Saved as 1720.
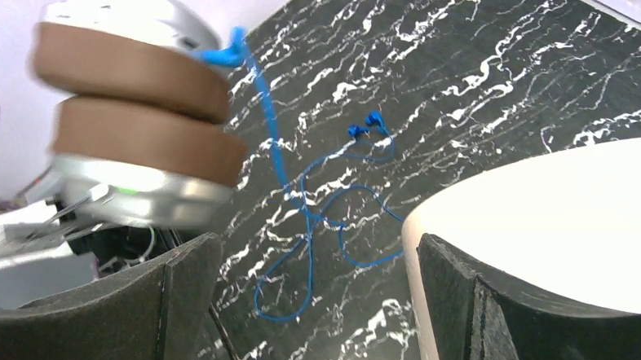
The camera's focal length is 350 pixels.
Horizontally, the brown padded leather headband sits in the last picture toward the left.
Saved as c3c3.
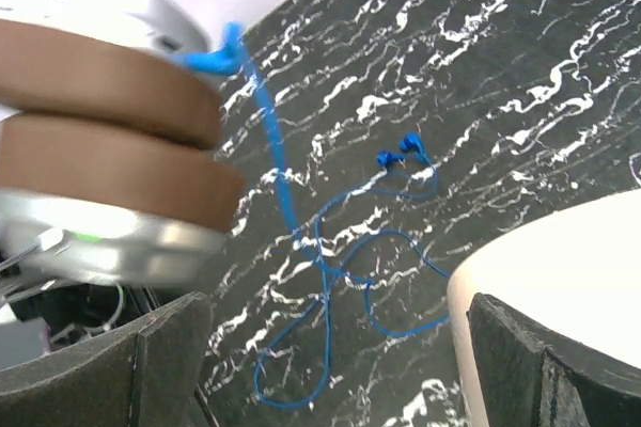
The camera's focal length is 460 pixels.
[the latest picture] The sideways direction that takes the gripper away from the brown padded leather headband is right.
